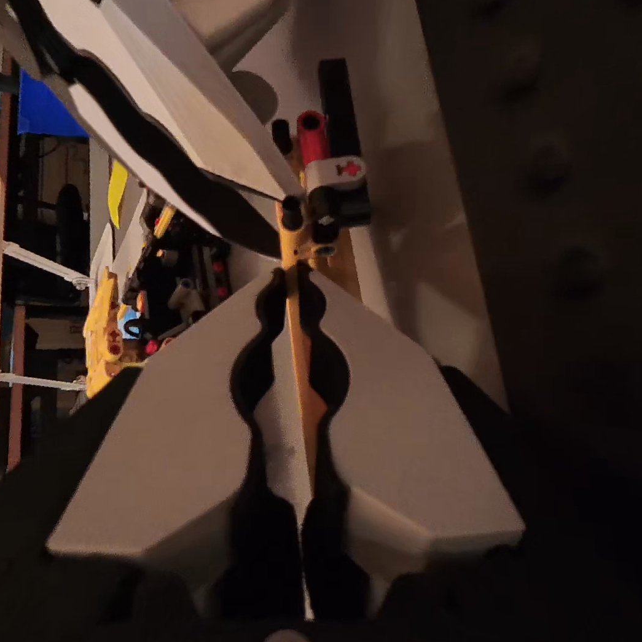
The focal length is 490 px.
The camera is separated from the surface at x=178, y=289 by 10.6 in.
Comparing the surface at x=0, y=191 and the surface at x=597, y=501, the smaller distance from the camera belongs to the surface at x=597, y=501.
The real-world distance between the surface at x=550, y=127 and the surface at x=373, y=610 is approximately 4.7 in.
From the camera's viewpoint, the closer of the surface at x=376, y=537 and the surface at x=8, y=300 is the surface at x=376, y=537.
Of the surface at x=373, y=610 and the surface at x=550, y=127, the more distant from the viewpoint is the surface at x=373, y=610.
